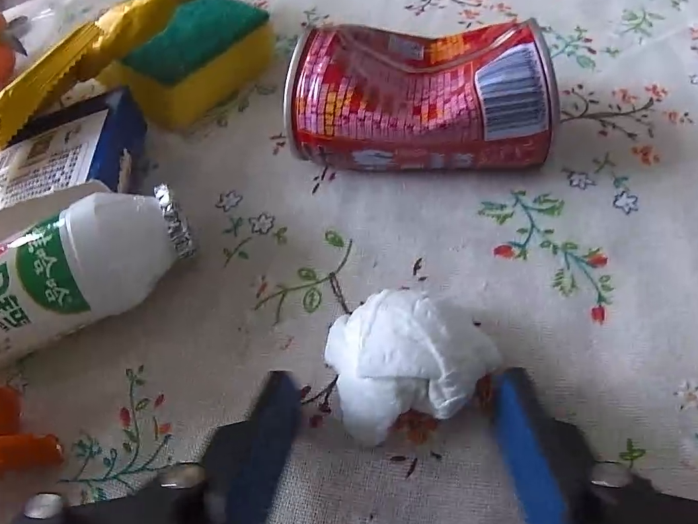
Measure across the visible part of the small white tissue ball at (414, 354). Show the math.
Real size ≈ 3.6 cm
Endpoints: (337, 384), (481, 329)
Size in the image = √((481 − 337)² + (384 − 329)²) = 154 px
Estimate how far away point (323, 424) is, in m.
0.11
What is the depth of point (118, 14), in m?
0.14
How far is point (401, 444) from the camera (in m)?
0.11
